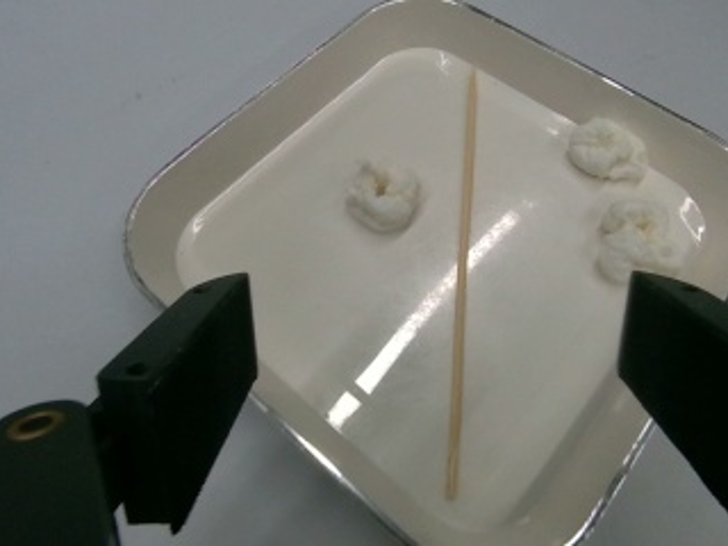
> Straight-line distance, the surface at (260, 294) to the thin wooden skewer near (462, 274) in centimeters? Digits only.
6.3
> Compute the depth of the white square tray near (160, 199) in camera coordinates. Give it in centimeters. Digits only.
15.4
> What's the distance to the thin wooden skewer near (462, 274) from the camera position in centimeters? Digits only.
15.3
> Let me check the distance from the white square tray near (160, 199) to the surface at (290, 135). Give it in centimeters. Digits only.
5.1
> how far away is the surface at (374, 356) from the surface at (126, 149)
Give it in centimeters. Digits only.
12.0
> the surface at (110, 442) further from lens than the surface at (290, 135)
no
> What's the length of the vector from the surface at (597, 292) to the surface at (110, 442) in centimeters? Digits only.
13.4
